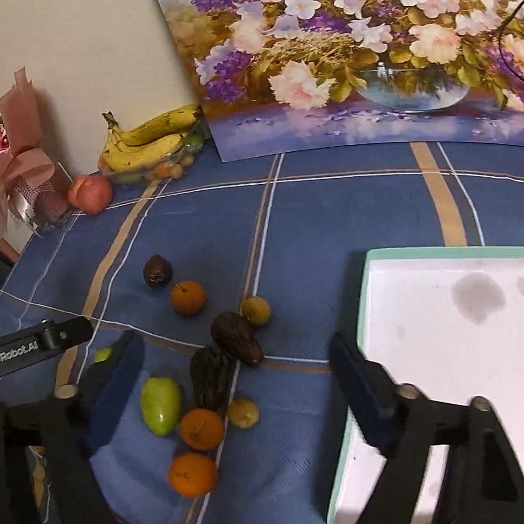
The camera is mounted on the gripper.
> Would carrying the dark round fruit at (156, 271) to the white tray at (440, 328) move it farther from the camera or closer to the camera?
closer
> Is the dark round fruit at (156, 271) thinner than 5 cm in width?
yes
> Look at the dark round fruit at (156, 271): is the small brownish-green round fruit at (254, 307) to its left or its right in the photo?
right
> If the dark round fruit at (156, 271) stays put, which way does the white tray at (440, 328) go to reach it, right or left?
left
